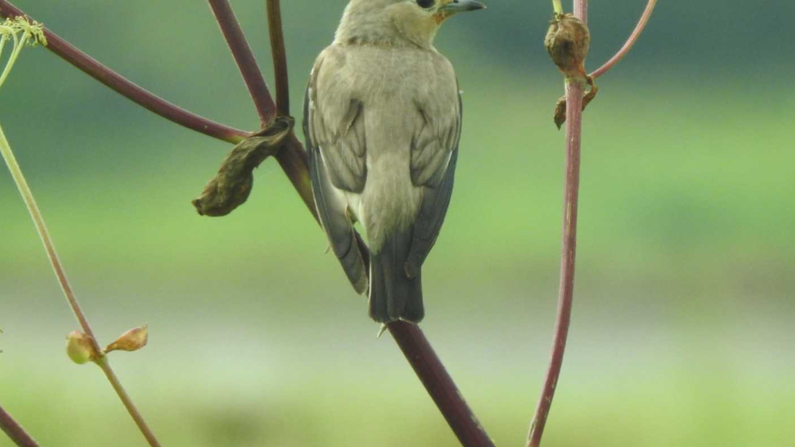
the reddish plant stem at 569,156 z-depth (mm): 715
the brown dried pod at 241,170 distance from lens (mm): 710
camera-to-bird at 385,136 distance (mm): 855
the spot at pixel 328,153 z distance from camera (mm): 851
depth of the spot at pixel 383,253 (mm): 819
